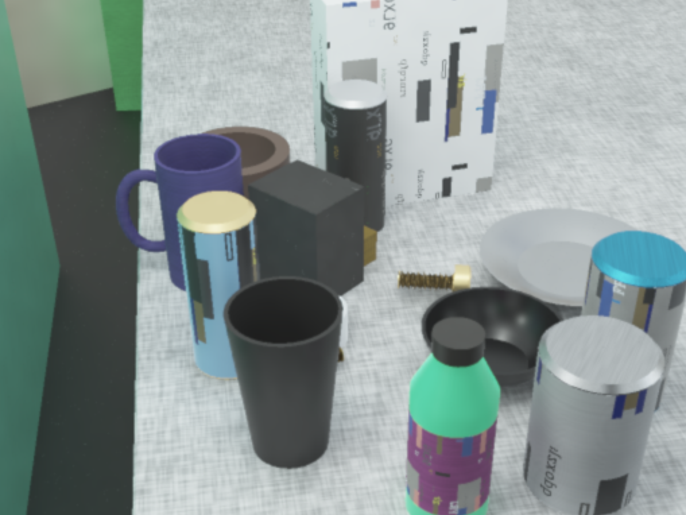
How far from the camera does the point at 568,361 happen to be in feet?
1.897

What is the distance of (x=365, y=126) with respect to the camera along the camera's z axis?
2.747ft

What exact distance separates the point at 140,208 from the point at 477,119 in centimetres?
32.7

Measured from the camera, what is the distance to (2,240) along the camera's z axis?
1.914 meters

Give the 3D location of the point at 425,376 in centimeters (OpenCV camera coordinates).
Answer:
(4.7, 6.8, 56.9)

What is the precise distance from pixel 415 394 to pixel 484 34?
0.422 metres

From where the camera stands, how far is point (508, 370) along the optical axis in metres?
0.738

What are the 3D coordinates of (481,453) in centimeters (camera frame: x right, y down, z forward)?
(8.2, 11.5, 58.1)

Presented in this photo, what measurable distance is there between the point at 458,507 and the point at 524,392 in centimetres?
14.8

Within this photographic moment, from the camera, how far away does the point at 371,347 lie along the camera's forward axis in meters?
0.770

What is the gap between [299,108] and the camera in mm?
1137

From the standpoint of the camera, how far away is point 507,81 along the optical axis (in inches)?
47.14

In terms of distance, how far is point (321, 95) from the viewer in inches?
35.29

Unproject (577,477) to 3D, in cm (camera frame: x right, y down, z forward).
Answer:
(14.3, 13.4, 59.9)

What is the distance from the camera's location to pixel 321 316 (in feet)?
2.140
